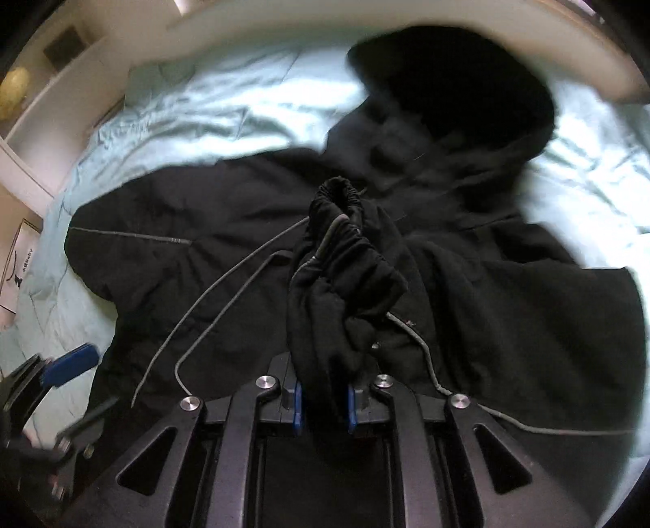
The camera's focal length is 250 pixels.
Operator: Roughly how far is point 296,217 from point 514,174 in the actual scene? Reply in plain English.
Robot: Looks like 21.5 cm.
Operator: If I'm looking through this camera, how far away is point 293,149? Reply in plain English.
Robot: Point 293,149 sits about 23.9 cm away.
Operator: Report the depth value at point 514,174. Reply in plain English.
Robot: Maybe 17.2 cm.
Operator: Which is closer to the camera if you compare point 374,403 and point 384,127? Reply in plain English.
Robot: Point 374,403 is closer.
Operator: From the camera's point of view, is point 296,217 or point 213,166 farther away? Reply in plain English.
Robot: It's point 213,166.
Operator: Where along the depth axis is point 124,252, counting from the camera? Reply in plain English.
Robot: I'd estimate 23.9 cm.
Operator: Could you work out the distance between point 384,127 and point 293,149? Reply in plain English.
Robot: roughly 9.6 cm
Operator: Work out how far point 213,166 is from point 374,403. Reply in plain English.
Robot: Looks like 29.6 cm.
